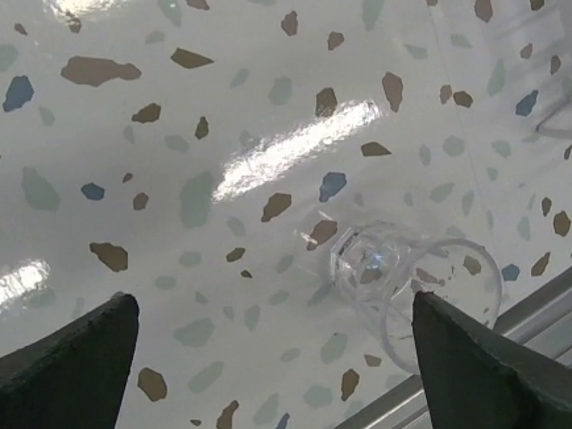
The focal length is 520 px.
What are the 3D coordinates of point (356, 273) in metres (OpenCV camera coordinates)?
(0.039, 0.033, 0.286)

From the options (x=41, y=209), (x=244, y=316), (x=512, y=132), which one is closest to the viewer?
(x=41, y=209)

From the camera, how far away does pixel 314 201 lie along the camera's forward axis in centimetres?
26.8

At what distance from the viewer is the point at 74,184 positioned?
226mm

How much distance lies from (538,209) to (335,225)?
0.145m

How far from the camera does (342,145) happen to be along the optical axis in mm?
266

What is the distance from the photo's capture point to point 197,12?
8.97 inches

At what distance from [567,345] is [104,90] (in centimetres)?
34.5

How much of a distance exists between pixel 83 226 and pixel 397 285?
0.172 meters

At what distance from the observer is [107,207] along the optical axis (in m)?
0.234

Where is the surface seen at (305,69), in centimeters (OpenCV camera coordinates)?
(0.9, -7.1, 25.0)

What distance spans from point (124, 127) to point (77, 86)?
0.082 feet

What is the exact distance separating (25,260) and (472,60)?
0.814 ft

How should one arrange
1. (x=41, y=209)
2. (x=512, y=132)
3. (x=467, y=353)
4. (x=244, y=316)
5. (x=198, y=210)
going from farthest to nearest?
(x=512, y=132), (x=244, y=316), (x=198, y=210), (x=41, y=209), (x=467, y=353)

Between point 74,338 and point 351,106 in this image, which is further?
point 351,106

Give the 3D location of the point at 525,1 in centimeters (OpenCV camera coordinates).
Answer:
(13.6, -12.1, 28.5)

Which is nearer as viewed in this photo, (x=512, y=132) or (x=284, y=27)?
(x=284, y=27)

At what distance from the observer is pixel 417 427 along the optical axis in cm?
32.5

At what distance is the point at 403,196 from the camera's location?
0.939 ft

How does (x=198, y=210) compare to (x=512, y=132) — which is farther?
(x=512, y=132)

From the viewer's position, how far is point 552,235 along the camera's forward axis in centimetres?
33.4

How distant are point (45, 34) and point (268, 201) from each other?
12.1 centimetres

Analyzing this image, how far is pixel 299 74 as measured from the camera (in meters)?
0.250
